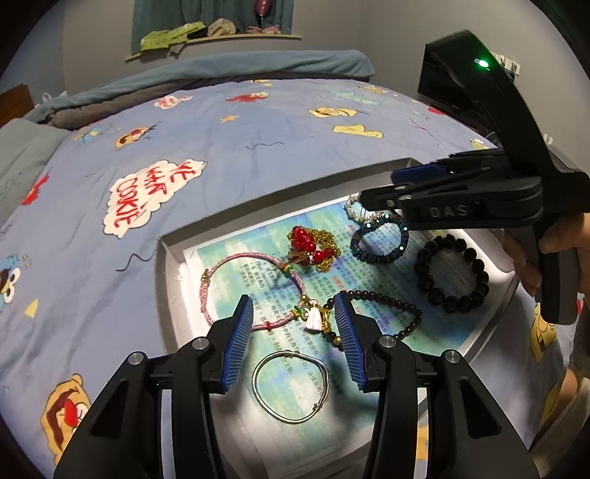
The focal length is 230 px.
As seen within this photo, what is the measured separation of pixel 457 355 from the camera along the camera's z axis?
0.206ft

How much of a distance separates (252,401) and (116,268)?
17.0cm

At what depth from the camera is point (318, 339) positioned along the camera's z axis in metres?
0.141

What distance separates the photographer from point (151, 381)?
0.198 ft

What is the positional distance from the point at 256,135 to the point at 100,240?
0.952ft

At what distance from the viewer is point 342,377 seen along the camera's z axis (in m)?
0.123

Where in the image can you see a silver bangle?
[291, 420]

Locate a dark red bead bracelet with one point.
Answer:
(407, 308)

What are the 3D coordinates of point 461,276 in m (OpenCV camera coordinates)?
(0.157, 0.031, 0.171)

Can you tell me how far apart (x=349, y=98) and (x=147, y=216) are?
2.157 feet

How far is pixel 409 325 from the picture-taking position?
0.143 m

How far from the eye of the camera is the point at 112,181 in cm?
26.3

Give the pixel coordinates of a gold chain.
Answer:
[313, 247]

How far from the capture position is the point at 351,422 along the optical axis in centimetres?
10.1

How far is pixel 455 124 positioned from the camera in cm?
57.2

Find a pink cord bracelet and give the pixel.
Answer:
(221, 264)

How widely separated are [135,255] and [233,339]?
16.2cm

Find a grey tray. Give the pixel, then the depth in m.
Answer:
(167, 280), 0.146 m

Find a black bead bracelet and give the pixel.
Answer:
(454,306)

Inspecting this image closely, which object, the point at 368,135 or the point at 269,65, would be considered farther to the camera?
the point at 269,65

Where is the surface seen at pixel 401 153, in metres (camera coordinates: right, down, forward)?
(0.178, -0.152, 0.332)

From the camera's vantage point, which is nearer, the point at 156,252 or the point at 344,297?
the point at 344,297

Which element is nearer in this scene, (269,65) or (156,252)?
(156,252)
